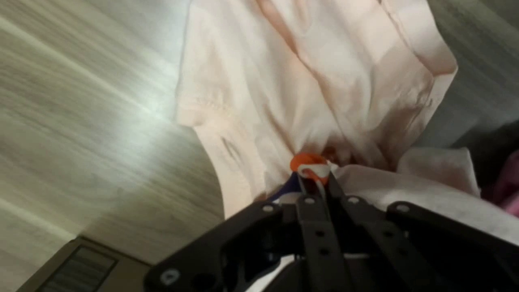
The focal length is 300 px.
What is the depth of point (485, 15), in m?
0.18
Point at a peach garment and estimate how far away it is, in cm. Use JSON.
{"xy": [314, 74], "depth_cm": 18.0}
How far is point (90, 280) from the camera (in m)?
0.25
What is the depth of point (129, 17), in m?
0.20
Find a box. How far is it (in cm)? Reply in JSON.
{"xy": [87, 267], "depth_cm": 26.2}
